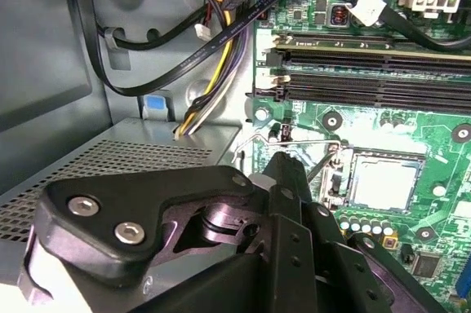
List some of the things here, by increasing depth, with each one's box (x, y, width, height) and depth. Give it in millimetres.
black cable: [77, 0, 200, 96]; 180 mm
yellow wire: [179, 11, 53, 124]; 180 mm
black cable: [96, 6, 111, 45]; 184 mm

